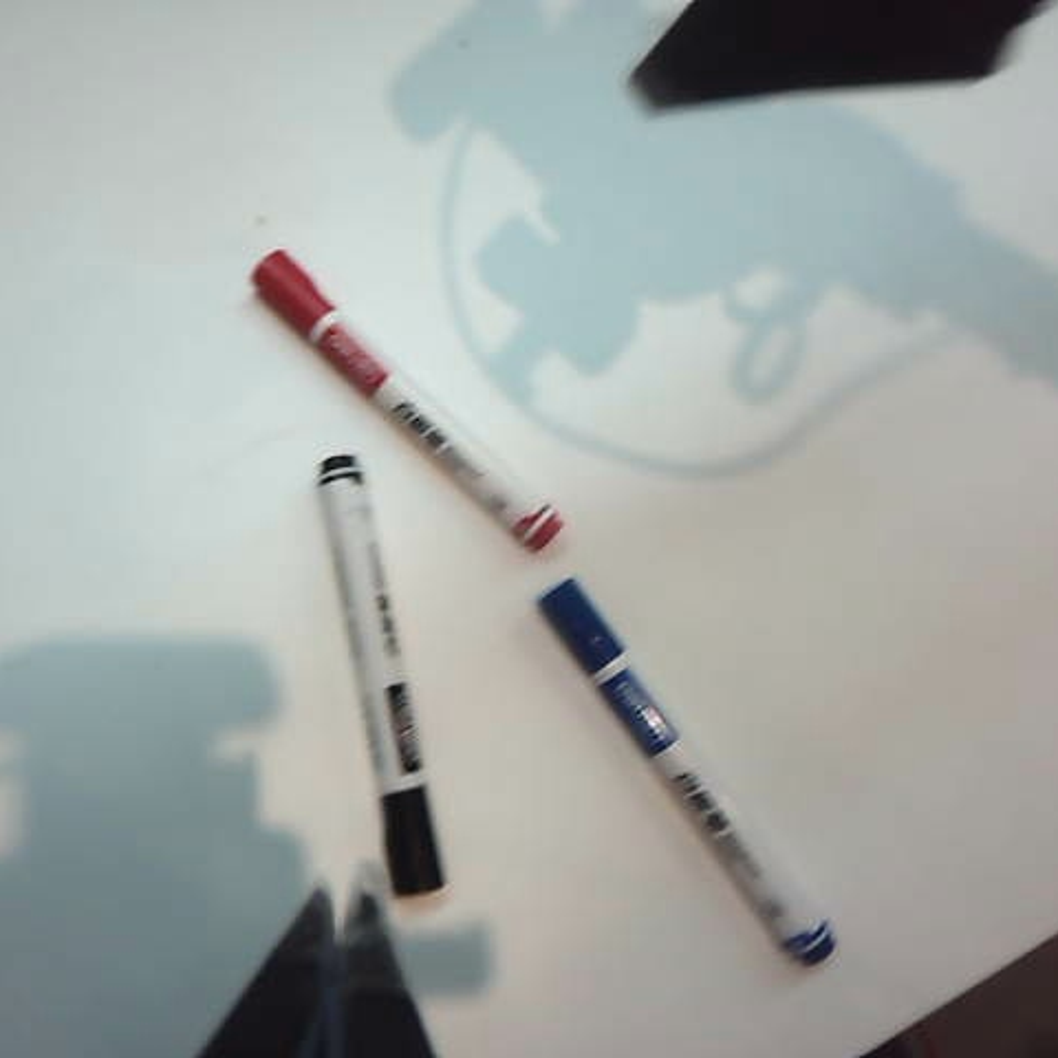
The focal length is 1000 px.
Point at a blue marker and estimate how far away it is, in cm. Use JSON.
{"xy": [799, 926], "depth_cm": 31.9}
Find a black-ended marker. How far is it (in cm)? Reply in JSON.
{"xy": [411, 849], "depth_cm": 31.0}
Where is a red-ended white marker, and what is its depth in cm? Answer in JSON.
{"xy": [278, 276], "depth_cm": 35.8}
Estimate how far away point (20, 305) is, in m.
0.36
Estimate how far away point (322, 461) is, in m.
0.35
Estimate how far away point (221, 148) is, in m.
0.39
